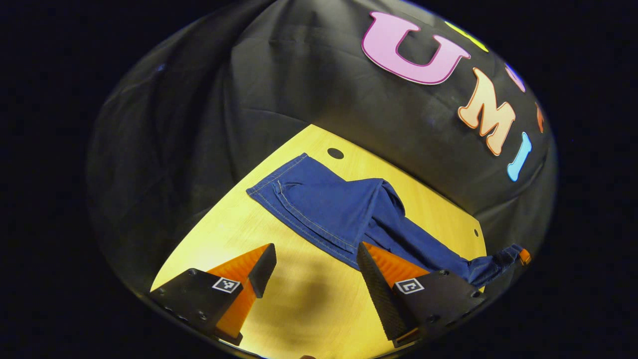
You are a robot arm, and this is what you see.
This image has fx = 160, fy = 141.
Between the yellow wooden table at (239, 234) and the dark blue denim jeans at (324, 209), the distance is sixteen centimetres.
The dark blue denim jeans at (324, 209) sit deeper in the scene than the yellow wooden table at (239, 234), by seven centimetres.
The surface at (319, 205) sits twenty-nine centimetres from the camera.
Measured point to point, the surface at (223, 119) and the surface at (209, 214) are fifty centimetres apart.
